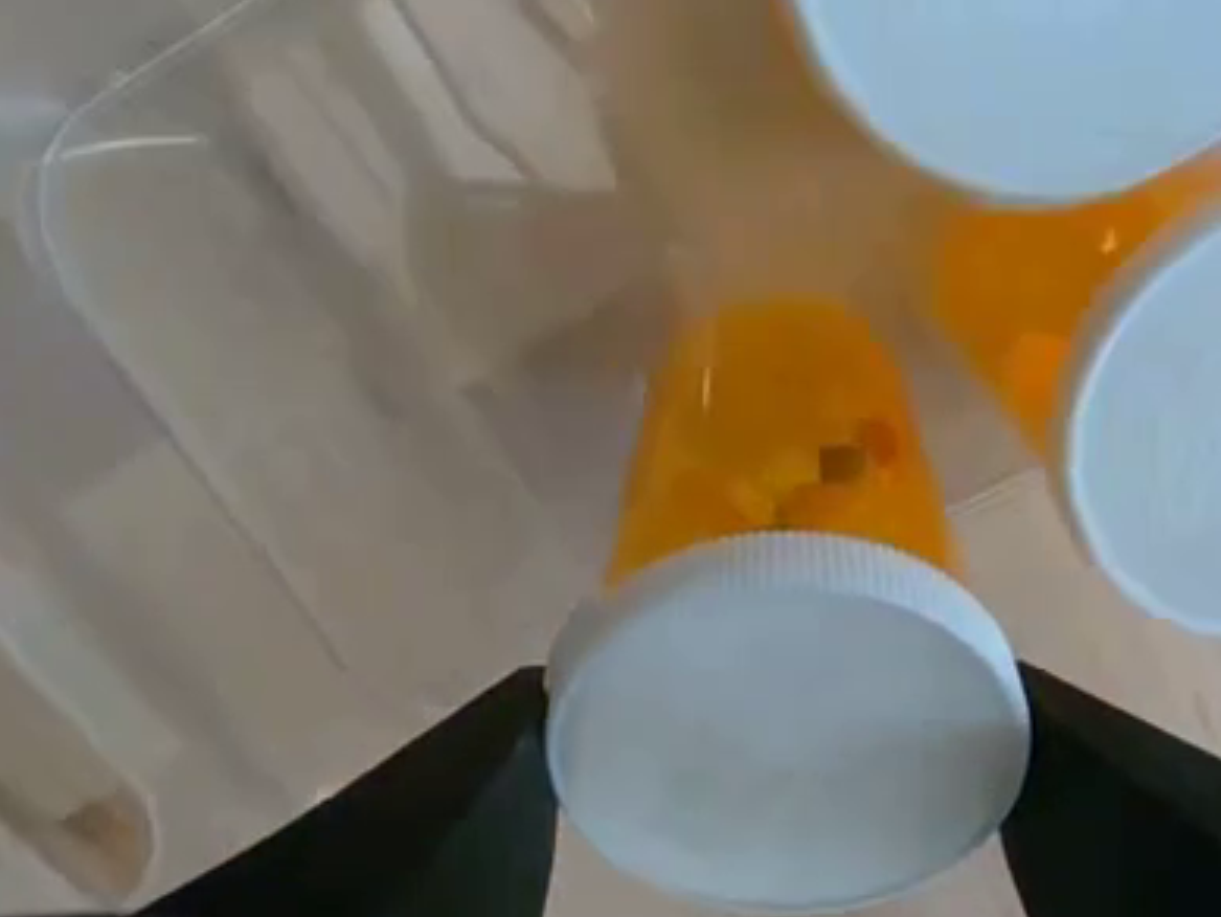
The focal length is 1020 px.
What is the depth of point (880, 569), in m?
0.083
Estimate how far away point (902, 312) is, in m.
0.161
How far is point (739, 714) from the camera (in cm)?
8.6
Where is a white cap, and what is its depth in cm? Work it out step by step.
Location: (789, 717)
Edge pixels: (550, 723), (1027, 723)
Size in pixels = 1027 - 550 = 477 px
True size ~ 4.1 cm
Depth = focal length * true size / size in pixels = 1020 * 4.1 / 477 = 8.8 cm
